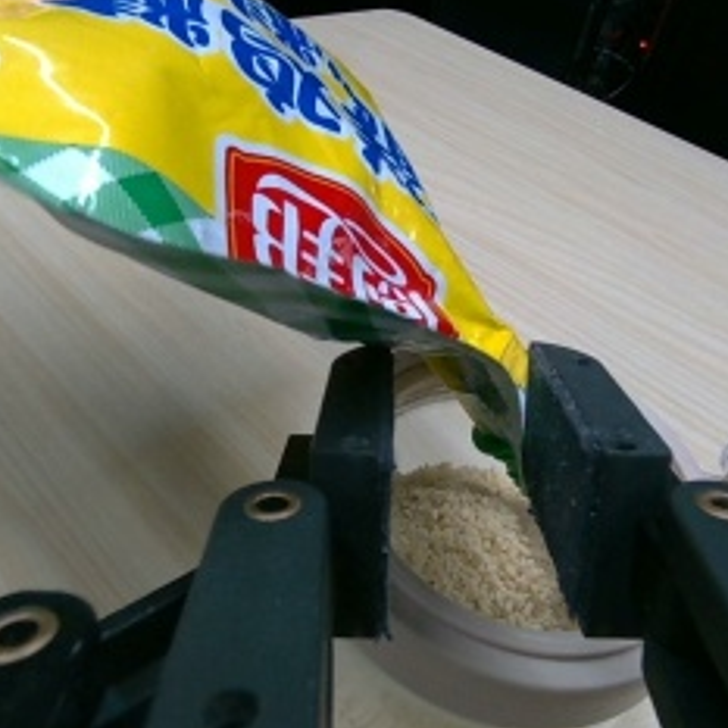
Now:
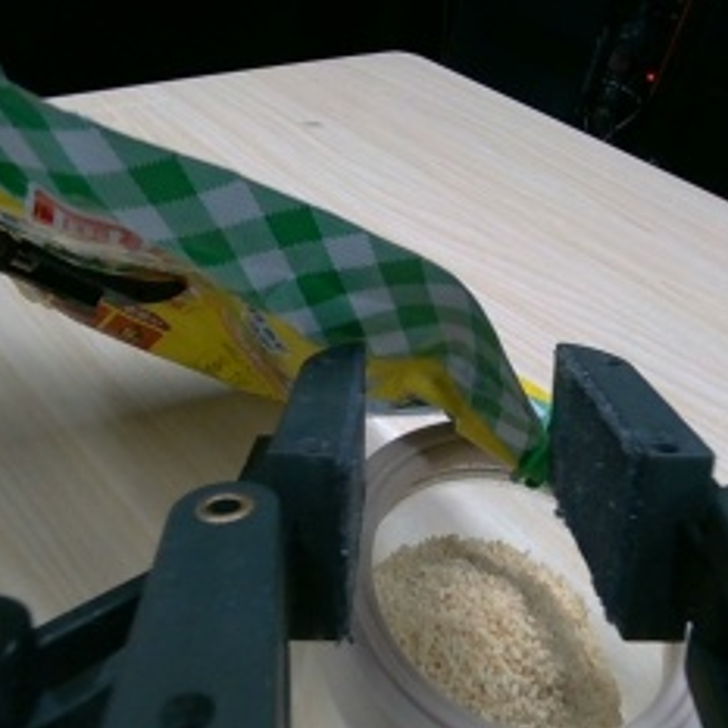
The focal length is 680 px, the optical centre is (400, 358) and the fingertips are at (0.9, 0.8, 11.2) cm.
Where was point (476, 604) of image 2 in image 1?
[470, 523]
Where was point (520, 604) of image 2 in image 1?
[514, 524]
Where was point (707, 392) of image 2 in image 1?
[699, 339]
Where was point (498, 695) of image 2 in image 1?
[492, 610]
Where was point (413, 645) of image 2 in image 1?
[409, 564]
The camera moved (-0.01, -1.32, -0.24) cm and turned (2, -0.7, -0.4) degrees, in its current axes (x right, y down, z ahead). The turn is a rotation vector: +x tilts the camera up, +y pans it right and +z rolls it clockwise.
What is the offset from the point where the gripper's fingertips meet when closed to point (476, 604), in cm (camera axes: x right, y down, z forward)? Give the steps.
In image 1: (470, 523)
Lens distortion: small
Corrected for the turn = (470, 523) rotated by (-2, 0.7, 0.4) degrees = (478, 549)
Disparity in y = 549 - 604 = -55 px
Pixels from centre = 549 - 358 = 191 px
Depth = (focal length * move down - pixels from centre * move ahead) / disparity = (680 * (-1.32) - 191 * (-0.24)) / (-55) = (-897.6 - (-45.84)) / (-55) = -851.76 / (-55) = 15.5 cm
Right of the camera = (x - centre x) * depth / focal length = (476 - 400) * 15.5 / 680 = 1.7 cm
Down from the camera = (y - centre y) * depth / focal length = (604 - 358) * 15.5 / 680 = 5.6 cm
Offset = (right, down, depth) - fingertips = (1.7, 5.6, 15.5) - (0.9, 0.8, 11.2) = (0.8, 4.8, 4.3) cm
Between the fingers? no
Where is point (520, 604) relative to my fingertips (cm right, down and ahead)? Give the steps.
In image 1: (514, 524)
Lens distortion: small
Corrected for the turn = (514, 524) rotated by (-2, 0.7, 0.4) degrees = (522, 551)
Disparity in y = 551 - 604 = -53 px
Pixels from centre = 551 - 358 = 193 px
Depth = (focal length * move down - pixels from centre * move ahead) / disparity = (680 * (-1.32) - 193 * (-0.24)) / (-53) = (-897.6 - (-46.32)) / (-53) = -851.28 / (-53) = 16.1 cm
Right of the camera = (x - centre x) * depth / focal length = (520 - 400) * 16.1 / 680 = 2.8 cm
Down from the camera = (y - centre y) * depth / focal length = (604 - 358) * 16.1 / 680 = 5.8 cm
Offset = (right, down, depth) - fingertips = (2.8, 5.8, 16.1) - (0.9, 0.8, 11.2) = (1.9, 5.0, 4.9) cm
Between the fingers? no
